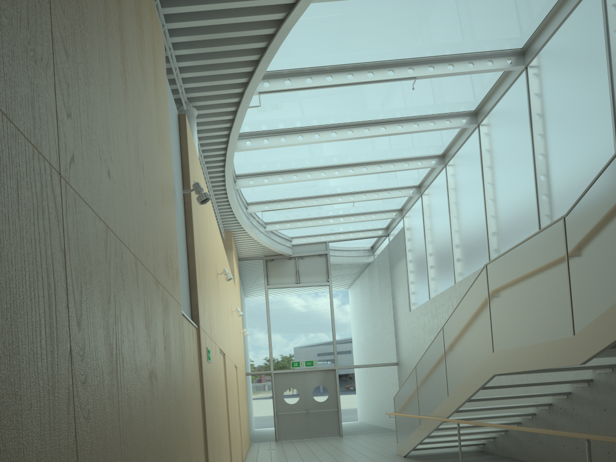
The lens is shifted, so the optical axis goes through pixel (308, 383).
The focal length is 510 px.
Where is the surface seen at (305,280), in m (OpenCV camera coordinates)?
(-0.08, -3.22, 15.85)

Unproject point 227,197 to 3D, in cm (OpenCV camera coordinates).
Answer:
(-165, -381, 1044)

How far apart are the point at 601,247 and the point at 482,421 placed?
6436 millimetres

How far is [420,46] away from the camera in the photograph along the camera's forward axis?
7.04 meters

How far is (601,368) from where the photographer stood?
235 inches

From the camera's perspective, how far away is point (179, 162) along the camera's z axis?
15.7 ft

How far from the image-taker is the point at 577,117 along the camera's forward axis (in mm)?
6450

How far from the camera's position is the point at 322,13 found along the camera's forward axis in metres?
6.13

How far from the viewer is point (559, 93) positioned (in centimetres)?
679

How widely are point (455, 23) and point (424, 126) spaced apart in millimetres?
2489

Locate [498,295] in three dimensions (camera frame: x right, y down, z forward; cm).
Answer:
(206, -96, 551)

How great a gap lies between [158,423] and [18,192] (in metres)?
1.61

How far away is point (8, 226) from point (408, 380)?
27.5 feet

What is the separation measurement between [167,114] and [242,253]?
1143 centimetres

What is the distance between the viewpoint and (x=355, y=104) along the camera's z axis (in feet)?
27.4

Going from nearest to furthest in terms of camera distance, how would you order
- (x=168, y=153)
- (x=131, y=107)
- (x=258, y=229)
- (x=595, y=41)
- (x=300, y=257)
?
1. (x=131, y=107)
2. (x=168, y=153)
3. (x=595, y=41)
4. (x=258, y=229)
5. (x=300, y=257)

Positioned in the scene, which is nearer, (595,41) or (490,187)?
(595,41)

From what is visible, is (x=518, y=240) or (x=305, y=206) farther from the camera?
(x=305, y=206)

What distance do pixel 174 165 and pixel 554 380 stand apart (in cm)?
581

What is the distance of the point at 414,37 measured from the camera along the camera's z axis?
6.84 metres

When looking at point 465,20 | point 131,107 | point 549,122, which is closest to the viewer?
point 131,107

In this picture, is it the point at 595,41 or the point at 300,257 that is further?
the point at 300,257

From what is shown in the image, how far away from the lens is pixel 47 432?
1.37 m
